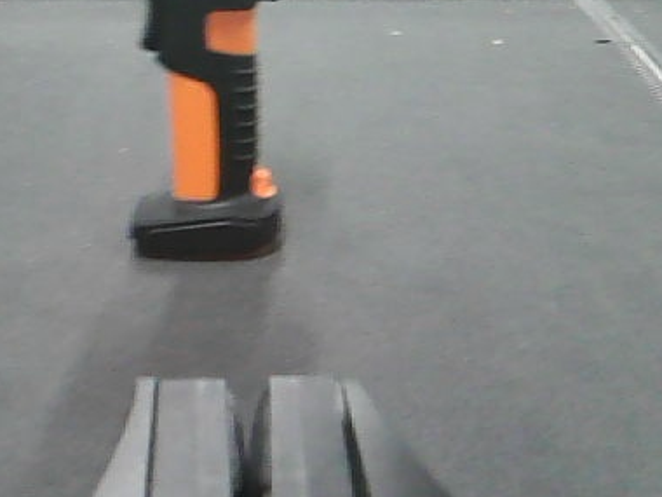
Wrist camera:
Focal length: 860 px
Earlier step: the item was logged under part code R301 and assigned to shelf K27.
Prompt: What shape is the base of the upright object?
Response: A wide, flat block with rounded corners

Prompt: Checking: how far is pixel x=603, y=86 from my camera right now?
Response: about 663 millimeters

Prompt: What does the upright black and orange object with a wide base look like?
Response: It looks like the handle and base of a handheld tool, such as a cordless drill or a scanner gun.

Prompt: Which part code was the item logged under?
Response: The item was logged under part code R301.

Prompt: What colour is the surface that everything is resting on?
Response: The surface is grey.

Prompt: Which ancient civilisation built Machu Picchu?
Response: The Inca

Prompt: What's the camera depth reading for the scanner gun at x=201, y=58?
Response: about 393 millimeters

